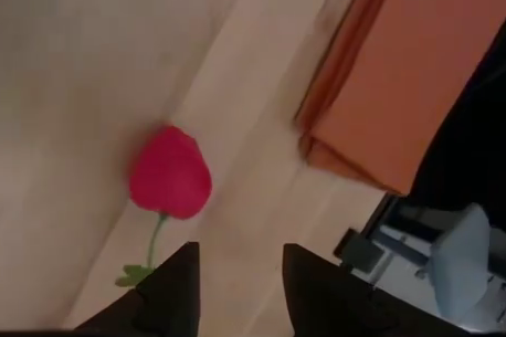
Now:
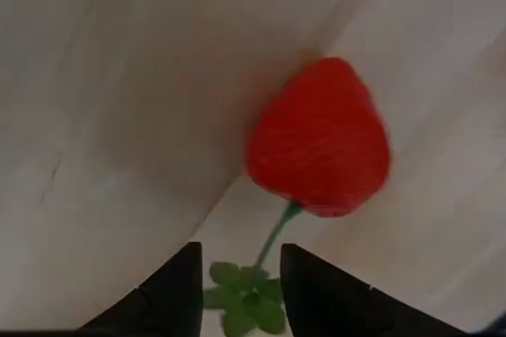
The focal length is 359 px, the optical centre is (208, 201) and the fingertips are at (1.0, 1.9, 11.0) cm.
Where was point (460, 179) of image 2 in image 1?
[269, 189]
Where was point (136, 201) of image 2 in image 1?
[60, 227]
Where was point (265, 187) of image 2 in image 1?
[142, 206]
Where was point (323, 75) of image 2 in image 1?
[167, 134]
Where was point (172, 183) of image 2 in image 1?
[84, 212]
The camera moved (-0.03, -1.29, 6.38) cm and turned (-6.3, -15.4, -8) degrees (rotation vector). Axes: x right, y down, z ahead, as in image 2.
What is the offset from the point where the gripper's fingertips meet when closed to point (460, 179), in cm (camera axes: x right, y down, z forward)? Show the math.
In image 1: (269, 189)
Lens distortion: small
Corrected for the turn = (269, 189) rotated by (6.3, 15.4, 8) degrees = (381, 163)
Disparity in x = 381 - 460 = -79 px
Pixels from centre = 381 - 208 = 173 px
Depth = (focal length * move right - pixels from centre * move ahead) / disparity = (359 * (-0.03) - 173 * 6.38) / (-79) = (-10.77 - 1103.74) / (-79) = -1114.51 / (-79) = 14.1 cm
Right of the camera = (x - centre x) * depth / focal length = (460 - 208) * 14.1 / 359 = 9.9 cm
Down from the camera = (y - centre y) * depth / focal length = (179 - 201) * 14.1 / 359 = -0.9 cm
Offset = (right, down, depth) - fingertips = (9.9, -0.9, 14.1) - (1.0, 1.9, 11.0) = (8.9, -2.8, 3.1) cm
Is that point where the fingertips would close? no
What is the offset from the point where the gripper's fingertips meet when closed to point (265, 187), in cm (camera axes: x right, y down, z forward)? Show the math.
In image 1: (142, 206)
Lens distortion: small
Corrected for the turn = (142, 206) rotated by (6.3, 15.4, 8) degrees = (242, 164)
Disparity in x = 242 - 265 = -23 px
Pixels from centre = 242 - 208 = 34 px
Depth = (focal length * move right - pixels from centre * move ahead) / disparity = (359 * (-0.03) - 34 * 6.38) / (-23) = (-10.77 - 216.92) / (-23) = -227.69 / (-23) = 9.9 cm
Right of the camera = (x - centre x) * depth / focal length = (265 - 208) * 9.9 / 359 = 1.6 cm
Down from the camera = (y - centre y) * depth / focal length = (187 - 201) * 9.9 / 359 = -0.4 cm
Offset = (right, down, depth) - fingertips = (1.6, -0.4, 9.9) - (1.0, 1.9, 11.0) = (0.6, -2.3, -1.1) cm
Is that point where the fingertips would close? no
